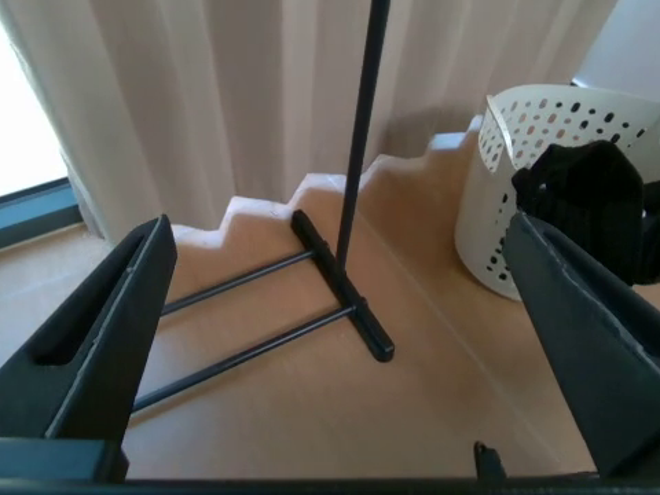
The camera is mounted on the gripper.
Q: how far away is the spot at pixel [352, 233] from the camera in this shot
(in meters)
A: 1.104 m
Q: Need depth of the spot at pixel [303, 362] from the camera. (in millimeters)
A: 884 mm
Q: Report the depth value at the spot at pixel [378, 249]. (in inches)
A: 42.5 in
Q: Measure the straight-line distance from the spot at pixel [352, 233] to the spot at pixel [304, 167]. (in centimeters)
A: 20.7 cm
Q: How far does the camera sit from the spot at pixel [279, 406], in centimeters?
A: 82.7 cm
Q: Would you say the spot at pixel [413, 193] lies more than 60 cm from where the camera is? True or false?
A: true
